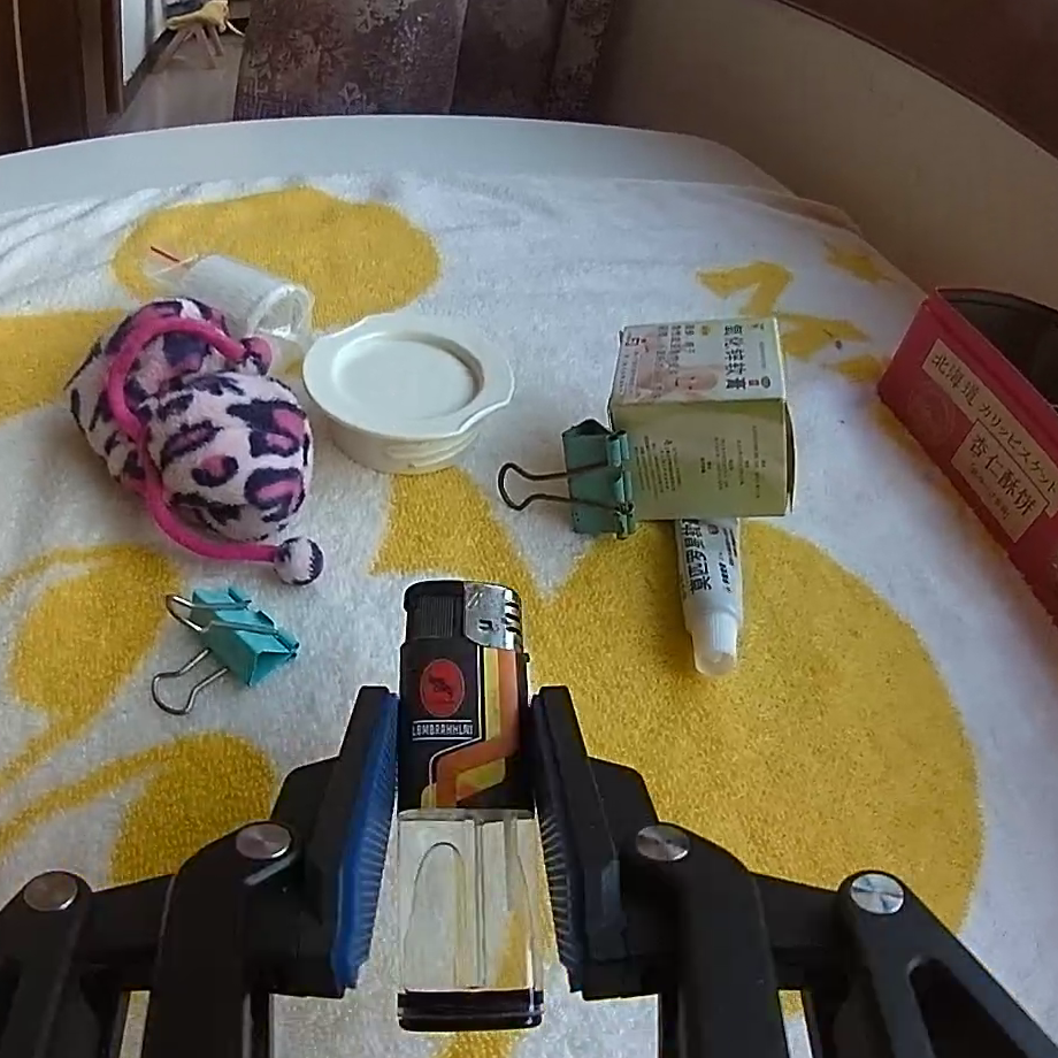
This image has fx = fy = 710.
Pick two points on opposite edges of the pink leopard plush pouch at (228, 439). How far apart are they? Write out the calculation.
Physical size ≈ 5.0 cm
Edges: (150, 513), (286, 385)
Size in the image = √((286 − 150)² + (513 − 385)²) = 187 px
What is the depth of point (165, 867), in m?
0.13
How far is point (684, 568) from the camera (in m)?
0.19
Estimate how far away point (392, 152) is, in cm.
41.0
